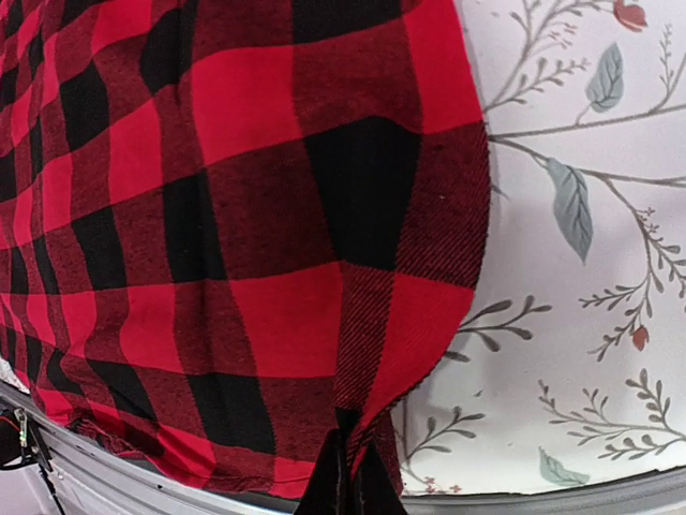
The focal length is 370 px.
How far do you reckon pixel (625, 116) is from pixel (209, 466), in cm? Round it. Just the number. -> 22
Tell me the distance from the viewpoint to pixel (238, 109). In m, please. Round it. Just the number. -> 0.11
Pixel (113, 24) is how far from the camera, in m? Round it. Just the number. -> 0.13
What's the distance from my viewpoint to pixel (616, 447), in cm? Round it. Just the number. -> 9
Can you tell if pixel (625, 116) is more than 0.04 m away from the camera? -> Yes
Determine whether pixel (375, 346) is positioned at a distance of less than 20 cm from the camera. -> Yes
